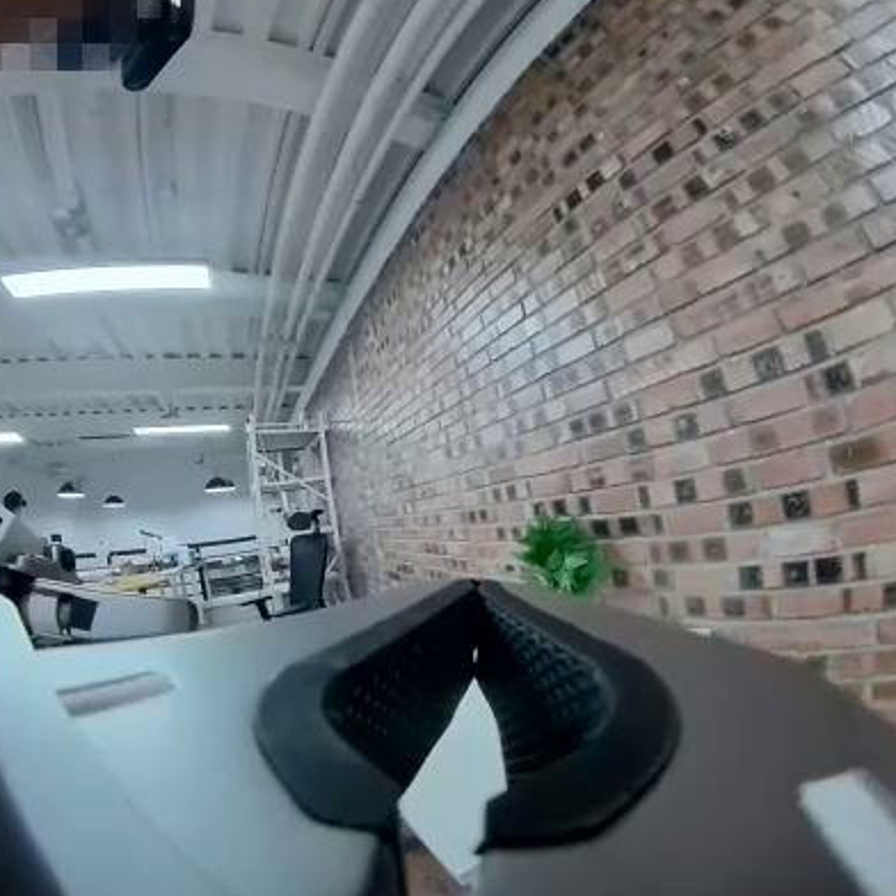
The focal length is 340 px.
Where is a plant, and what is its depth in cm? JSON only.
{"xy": [561, 556], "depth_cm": 71.1}
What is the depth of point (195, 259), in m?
1.91
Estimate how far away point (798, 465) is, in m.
0.44
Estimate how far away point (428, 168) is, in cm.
133.2
